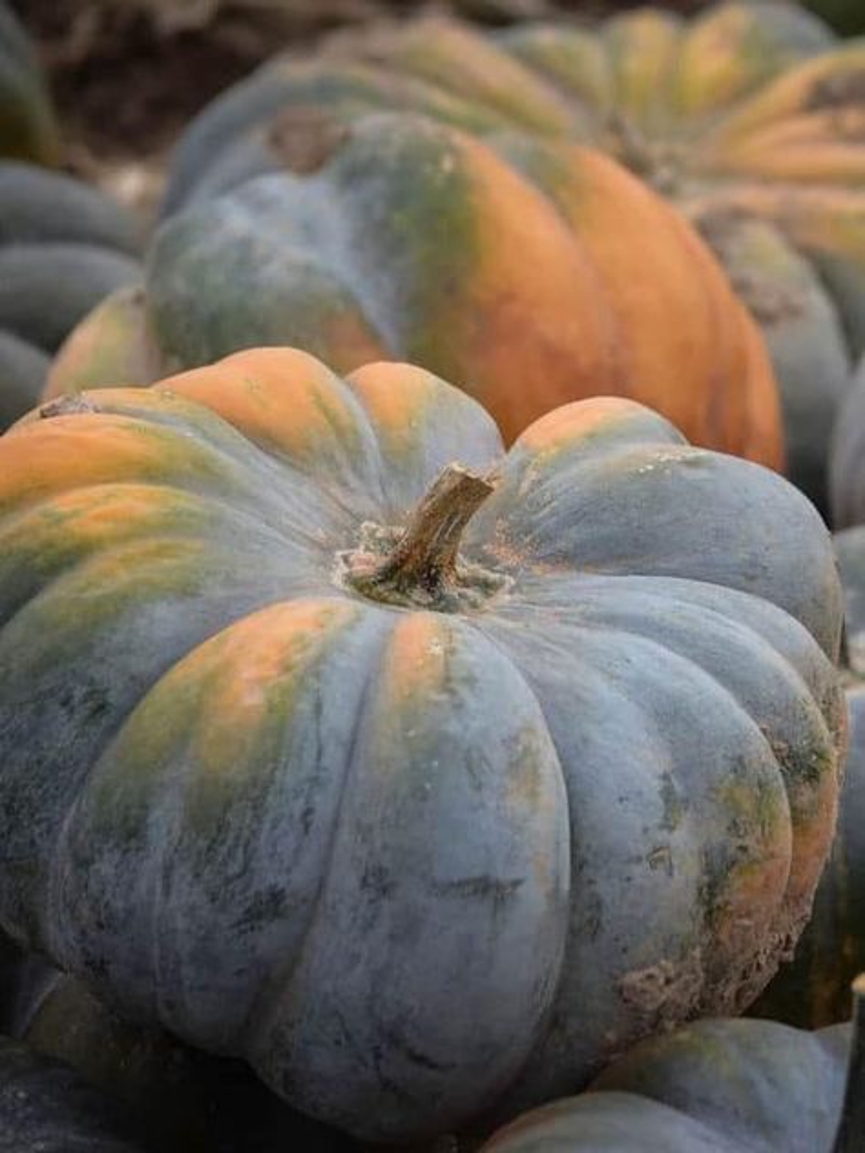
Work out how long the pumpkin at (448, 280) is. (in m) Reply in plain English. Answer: It measures roughly 0.27 m.
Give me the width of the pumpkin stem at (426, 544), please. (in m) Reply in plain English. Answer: I'd say 0.02 m.
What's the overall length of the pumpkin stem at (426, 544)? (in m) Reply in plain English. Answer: Somewhere around 0.06 m.
